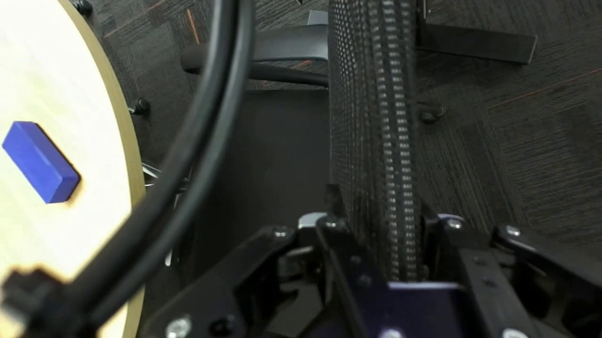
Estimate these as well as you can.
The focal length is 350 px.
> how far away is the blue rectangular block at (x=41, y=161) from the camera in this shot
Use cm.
46.7 cm
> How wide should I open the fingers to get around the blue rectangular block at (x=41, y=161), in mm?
57 mm
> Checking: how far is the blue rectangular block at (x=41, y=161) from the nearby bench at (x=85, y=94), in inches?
4.3 in
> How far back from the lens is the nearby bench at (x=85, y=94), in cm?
46.6 cm
